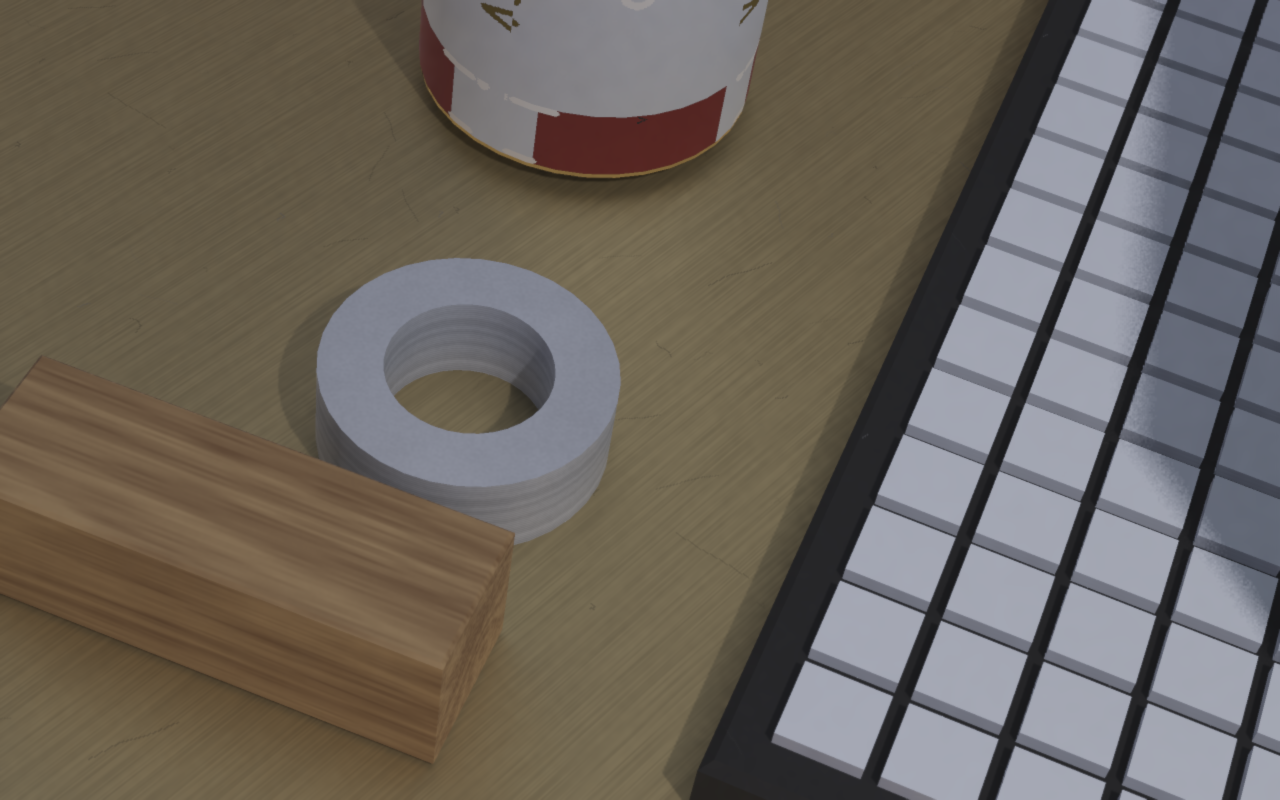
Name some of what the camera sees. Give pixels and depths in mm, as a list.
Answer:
- block (246, 558): 359 mm

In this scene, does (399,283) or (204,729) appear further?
(399,283)

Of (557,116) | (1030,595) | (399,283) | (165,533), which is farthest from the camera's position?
(557,116)

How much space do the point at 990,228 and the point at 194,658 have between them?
188 mm

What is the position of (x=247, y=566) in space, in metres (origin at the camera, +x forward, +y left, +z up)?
(0.358, 0.064, -0.027)

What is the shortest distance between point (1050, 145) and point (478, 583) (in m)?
0.180

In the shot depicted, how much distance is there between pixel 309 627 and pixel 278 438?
68 mm

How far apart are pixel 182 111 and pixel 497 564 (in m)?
0.156

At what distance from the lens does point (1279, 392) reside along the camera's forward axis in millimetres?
432

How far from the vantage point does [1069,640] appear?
38.6cm

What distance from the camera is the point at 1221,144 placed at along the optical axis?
1.572ft

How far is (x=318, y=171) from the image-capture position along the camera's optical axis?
463mm

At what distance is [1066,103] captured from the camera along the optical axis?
482 mm

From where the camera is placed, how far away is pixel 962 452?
16.31 inches

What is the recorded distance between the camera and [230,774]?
367mm

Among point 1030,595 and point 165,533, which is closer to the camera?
point 165,533

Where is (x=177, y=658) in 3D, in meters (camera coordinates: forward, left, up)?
(0.378, 0.080, -0.045)

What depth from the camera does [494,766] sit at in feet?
1.229
